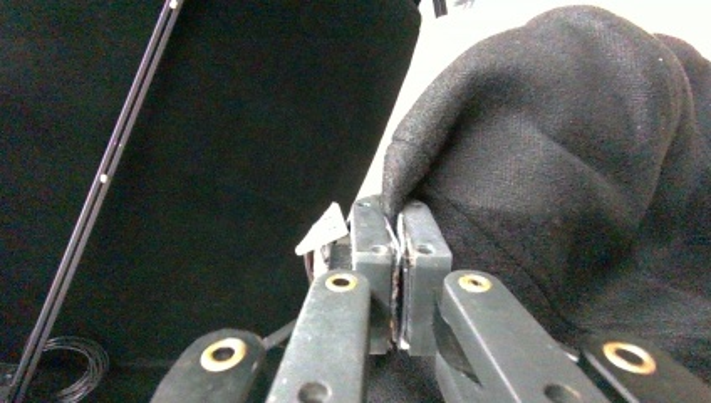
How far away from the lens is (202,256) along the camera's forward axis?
127.2 centimetres

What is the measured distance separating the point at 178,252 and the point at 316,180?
0.54 meters

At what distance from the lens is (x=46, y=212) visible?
3.347ft

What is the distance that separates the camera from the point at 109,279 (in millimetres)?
1159

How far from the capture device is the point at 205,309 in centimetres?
134.0

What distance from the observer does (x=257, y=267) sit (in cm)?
137.9

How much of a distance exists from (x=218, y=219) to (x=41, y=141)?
522 millimetres

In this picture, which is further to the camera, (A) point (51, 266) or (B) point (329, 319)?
(A) point (51, 266)

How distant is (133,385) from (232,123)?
981 millimetres

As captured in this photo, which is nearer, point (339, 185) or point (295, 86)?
point (295, 86)

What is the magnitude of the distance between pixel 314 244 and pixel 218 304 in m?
1.05

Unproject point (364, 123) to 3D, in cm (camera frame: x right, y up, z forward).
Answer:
(4.2, 30.6, 141.2)

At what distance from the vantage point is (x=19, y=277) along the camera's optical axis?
1.03m

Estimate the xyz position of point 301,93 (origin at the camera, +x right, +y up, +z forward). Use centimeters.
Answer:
(-18.5, 38.1, 126.8)

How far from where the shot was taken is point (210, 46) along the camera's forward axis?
110.5 centimetres

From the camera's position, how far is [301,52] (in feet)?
4.04

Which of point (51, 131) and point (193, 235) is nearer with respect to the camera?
point (51, 131)

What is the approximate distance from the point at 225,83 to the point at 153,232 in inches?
21.10

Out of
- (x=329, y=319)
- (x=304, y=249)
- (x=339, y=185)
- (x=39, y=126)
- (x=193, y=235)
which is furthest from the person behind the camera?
(x=339, y=185)

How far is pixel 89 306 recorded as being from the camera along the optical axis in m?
1.16

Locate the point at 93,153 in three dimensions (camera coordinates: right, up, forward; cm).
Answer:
(-74.5, 14.0, 103.1)

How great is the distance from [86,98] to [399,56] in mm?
1038

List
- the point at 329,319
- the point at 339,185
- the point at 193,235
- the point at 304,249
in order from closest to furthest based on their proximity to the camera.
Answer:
the point at 329,319 → the point at 304,249 → the point at 193,235 → the point at 339,185
